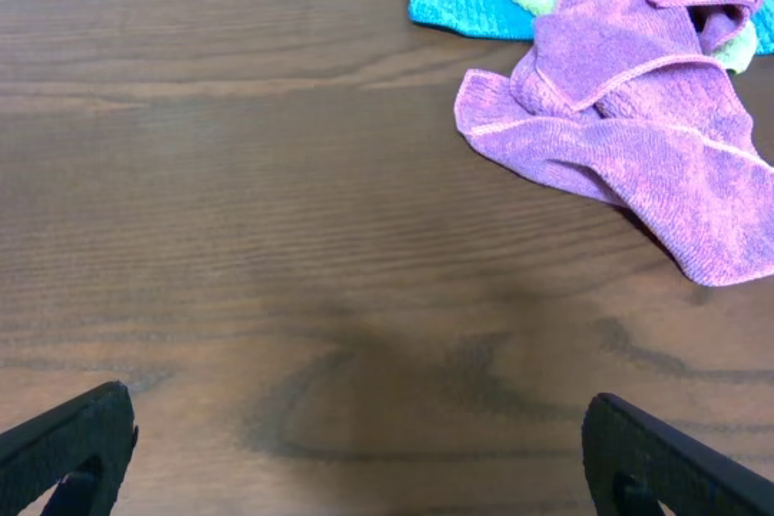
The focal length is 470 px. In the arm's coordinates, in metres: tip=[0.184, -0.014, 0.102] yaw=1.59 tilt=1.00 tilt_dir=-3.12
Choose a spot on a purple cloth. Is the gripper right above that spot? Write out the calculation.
Purple cloth: pixel (615, 121)
Going straight down, the gripper lands at: (359, 489)
Offset right in the image ≈ 0.134 m
Offset up in the image ≈ 0.169 m
Image right, in the arm's axes = (cos(yaw), sin(yaw)) = (cos(1.59), sin(1.59)) = (-0.019, 1.000)
Image up, in the arm's axes = (-sin(yaw), cos(yaw)) = (-1.000, -0.019)
Move = offset right · image right + offset up · image up = 0.134 · (-0.019, 1.000) + 0.169 · (-1.000, -0.019) = (-0.172, 0.131) m
New position = tip + move = (0.184, -0.014) + (-0.172, 0.131) = (0.012, 0.117) m
Distance to move = √((-0.172)² + 0.131²) = 0.216 m
Lined up (within 0.02 m)? 0.216 ≥ 0.02, so no
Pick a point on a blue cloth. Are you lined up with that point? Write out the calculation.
Blue cloth: pixel (505, 20)
Going straight down, the gripper lands at: (359, 489)
Offset right in the image ≈ 0.109 m
Offset up in the image ≈ 0.314 m
Image right, in the arm's axes = (cos(yaw), sin(yaw)) = (cos(1.59), sin(1.59)) = (-0.019, 1.000)
Image up, in the arm's axes = (-sin(yaw), cos(yaw)) = (-1.000, -0.019)
Move = offset right · image right + offset up · image up = 0.109 · (-0.019, 1.000) + 0.314 · (-1.000, -0.019) = (-0.316, 0.103) m
New position = tip + move = (0.184, -0.014) + (-0.316, 0.103) = (-0.132, 0.089) m
Distance to move = √((-0.316)² + 0.103²) = 0.332 m
Lined up (within 0.02 m)? 0.332 ≥ 0.02, so no
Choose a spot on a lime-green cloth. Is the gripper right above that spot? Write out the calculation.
Lime-green cloth: pixel (734, 55)
Going straight down, the gripper lands at: (359, 489)
Offset right in the image ≈ 0.257 m
Offset up in the image ≈ 0.267 m
Image right, in the arm's axes = (cos(yaw), sin(yaw)) = (cos(1.59), sin(1.59)) = (-0.019, 1.000)
Image up, in the arm's axes = (-sin(yaw), cos(yaw)) = (-1.000, -0.019)
Move = offset right · image right + offset up · image up = 0.257 · (-0.019, 1.000) + 0.267 · (-1.000, -0.019) = (-0.272, 0.252) m
New position = tip + move = (0.184, -0.014) + (-0.272, 0.252) = (-0.088, 0.238) m
Distance to move = √((-0.272)² + 0.252²) = 0.371 m
Lined up (within 0.02 m)? 0.371 ≥ 0.02, so no
